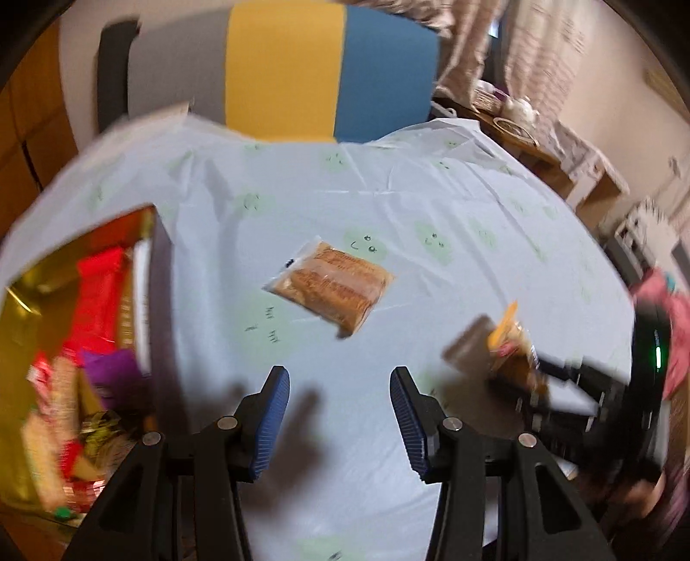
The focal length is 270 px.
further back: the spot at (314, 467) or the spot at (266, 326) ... The spot at (266, 326).
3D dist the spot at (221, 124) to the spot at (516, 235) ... 89 cm.
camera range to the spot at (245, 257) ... 23 cm.
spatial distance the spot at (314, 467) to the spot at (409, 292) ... 17 cm.
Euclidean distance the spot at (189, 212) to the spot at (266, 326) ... 18 cm.
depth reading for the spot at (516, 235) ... 34 cm.
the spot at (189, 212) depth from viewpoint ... 26 cm.
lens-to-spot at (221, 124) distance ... 67 cm.
